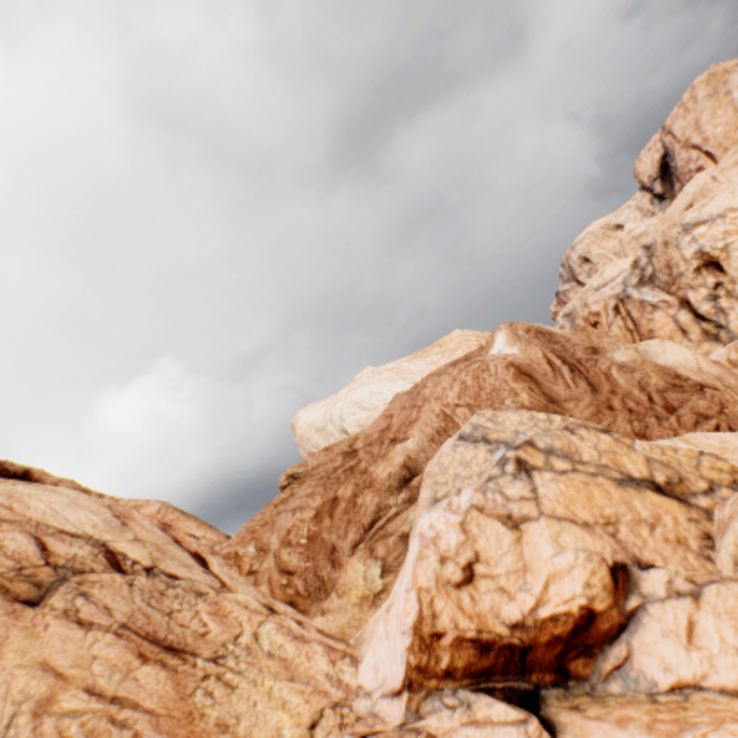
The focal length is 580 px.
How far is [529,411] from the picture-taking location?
17.9 metres

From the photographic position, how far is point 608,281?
2355 inches

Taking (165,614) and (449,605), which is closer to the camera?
(449,605)

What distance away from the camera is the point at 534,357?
21.5m

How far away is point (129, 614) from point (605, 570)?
1034cm

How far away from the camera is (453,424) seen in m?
20.3

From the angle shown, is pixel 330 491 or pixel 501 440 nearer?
pixel 501 440

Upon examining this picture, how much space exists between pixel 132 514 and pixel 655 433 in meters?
18.7

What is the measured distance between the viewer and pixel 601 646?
11165 mm

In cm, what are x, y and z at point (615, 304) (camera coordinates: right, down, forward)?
(2281, -594, 4997)

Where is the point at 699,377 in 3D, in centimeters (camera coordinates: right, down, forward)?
(1551, 36, 2517)

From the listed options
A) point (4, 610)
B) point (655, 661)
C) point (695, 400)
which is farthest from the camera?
point (695, 400)

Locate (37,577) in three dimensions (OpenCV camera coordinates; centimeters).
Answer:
(-740, 470, 1486)

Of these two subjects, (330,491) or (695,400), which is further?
(695,400)

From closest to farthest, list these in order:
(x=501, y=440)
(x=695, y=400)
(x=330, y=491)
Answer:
(x=501, y=440) < (x=330, y=491) < (x=695, y=400)

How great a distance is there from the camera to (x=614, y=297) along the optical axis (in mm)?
51835

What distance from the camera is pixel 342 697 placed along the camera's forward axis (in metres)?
13.5

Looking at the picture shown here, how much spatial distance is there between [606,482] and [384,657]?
6685 millimetres

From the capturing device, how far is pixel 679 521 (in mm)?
13300

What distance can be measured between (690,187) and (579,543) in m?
67.9

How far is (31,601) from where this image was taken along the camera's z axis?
44.4 feet

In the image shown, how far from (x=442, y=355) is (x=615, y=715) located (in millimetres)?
26664

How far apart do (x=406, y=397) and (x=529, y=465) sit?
1006 centimetres
